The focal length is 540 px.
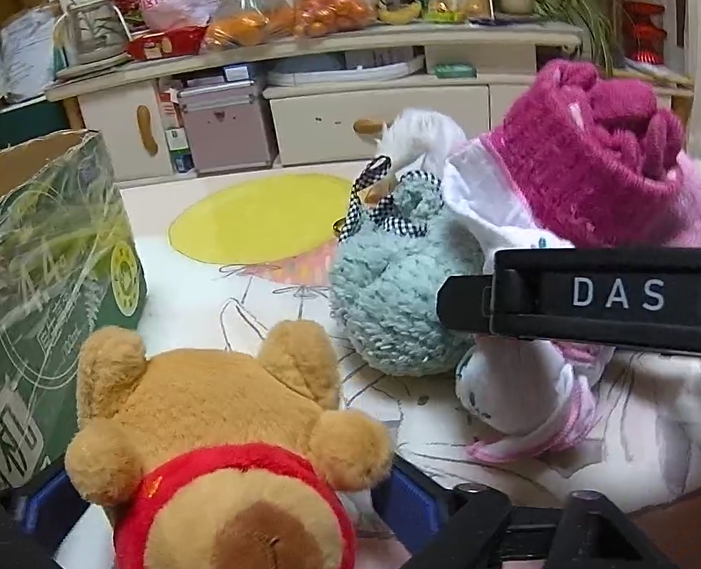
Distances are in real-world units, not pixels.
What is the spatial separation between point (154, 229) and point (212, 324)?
0.422 ft

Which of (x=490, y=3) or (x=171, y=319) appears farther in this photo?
(x=490, y=3)

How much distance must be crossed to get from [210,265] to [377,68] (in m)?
1.03

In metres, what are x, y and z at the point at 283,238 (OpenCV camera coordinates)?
(-0.038, -0.027, 0.316)

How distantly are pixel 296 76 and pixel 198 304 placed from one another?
107.4 centimetres

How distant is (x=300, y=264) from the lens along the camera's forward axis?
0.942ft

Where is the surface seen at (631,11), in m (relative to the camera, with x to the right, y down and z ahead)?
(0.806, -0.758, 1.227)

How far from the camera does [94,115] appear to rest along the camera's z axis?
1229 mm

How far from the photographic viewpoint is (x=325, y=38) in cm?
114.5

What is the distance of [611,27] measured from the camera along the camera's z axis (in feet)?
3.82

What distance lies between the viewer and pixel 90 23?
1.20 m

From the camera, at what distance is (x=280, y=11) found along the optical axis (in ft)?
3.71

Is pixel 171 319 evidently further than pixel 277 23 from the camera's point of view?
No

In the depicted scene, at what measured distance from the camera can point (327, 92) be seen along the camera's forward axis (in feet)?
3.92

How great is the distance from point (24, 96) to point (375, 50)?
3.145ft

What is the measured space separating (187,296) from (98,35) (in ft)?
4.19

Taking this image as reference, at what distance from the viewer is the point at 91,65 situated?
119.3cm

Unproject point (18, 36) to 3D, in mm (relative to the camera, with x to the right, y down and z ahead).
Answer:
(-902, -759, 1255)

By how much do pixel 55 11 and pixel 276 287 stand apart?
147.6cm

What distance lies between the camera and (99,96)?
47.27 inches
